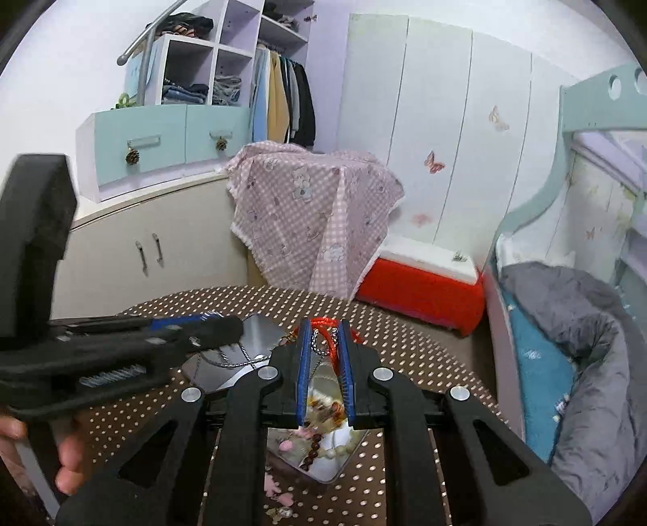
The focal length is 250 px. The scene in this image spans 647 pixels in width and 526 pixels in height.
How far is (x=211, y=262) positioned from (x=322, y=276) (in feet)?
1.53

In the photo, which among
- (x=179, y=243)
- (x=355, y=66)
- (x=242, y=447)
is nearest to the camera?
(x=242, y=447)

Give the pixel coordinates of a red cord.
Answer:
(330,324)

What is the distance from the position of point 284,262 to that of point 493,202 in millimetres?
1193

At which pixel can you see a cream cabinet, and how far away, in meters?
[141, 243], 0.635 meters

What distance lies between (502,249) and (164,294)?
161.2 centimetres

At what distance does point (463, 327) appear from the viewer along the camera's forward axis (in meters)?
1.21

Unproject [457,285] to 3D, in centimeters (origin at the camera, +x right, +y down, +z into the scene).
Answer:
(66.9, 11.2, 112.5)

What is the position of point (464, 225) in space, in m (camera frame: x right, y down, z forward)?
(0.829, -0.221, 1.307)

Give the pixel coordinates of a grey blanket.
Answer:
[587,344]

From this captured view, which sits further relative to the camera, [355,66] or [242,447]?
[355,66]

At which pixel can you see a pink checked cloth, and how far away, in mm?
(311, 219), 887 mm

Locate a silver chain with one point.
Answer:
(243, 357)

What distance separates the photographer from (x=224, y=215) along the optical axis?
953mm

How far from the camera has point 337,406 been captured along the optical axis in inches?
7.85

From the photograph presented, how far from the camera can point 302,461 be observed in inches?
5.96

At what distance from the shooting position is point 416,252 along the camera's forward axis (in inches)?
50.92

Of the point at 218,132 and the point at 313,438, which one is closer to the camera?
the point at 313,438

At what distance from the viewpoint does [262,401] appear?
0.07 meters

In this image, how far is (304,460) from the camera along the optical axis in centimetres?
15.3

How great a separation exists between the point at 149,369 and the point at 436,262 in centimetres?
131.6

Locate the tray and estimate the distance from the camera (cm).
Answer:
(259, 336), 21.9 cm

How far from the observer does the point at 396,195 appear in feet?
4.17
